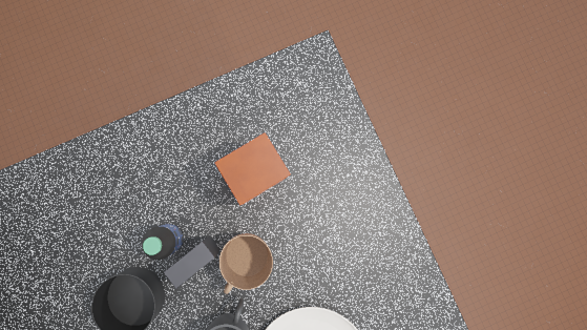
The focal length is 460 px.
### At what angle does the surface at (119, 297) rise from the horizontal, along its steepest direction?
0°

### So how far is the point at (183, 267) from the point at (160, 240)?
0.06 meters

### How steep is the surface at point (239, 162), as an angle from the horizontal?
0°

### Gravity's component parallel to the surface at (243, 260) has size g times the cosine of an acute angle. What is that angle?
90°

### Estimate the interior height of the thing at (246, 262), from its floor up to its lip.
0.11 meters

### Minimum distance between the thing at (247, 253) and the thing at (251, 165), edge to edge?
0.06 meters

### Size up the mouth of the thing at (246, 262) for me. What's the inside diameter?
0.10 meters

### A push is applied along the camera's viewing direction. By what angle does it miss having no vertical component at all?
83°

